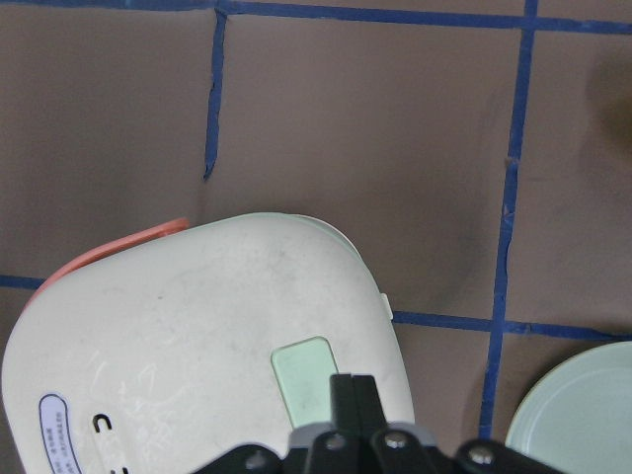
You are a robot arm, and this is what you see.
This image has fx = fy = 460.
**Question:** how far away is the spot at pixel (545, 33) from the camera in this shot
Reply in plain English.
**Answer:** The camera is 35.4 cm from the spot at pixel (545, 33).

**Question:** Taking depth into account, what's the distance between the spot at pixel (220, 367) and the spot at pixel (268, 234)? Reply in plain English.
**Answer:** My estimate is 6.0 cm.

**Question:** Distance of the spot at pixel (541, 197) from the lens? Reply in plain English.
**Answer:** About 36.2 cm.

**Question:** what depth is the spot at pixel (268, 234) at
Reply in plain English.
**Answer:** Depth: 19.9 cm.

